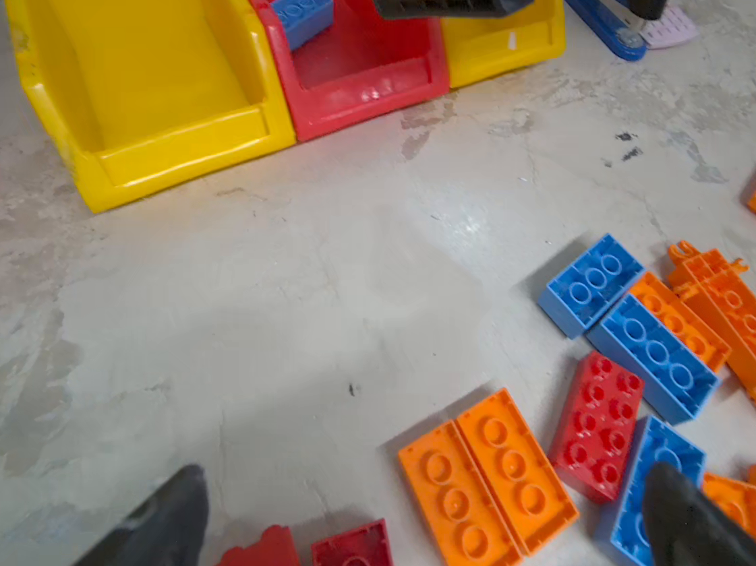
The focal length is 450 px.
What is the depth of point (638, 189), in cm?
35.4
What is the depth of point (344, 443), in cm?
23.0
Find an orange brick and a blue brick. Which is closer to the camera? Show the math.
Orange brick: at (527, 491), depth: about 22.5 cm
Blue brick: at (599, 277), depth: about 28.5 cm
Depths: 22.5 < 28.5
Closer to the camera: orange brick
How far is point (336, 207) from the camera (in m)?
0.304
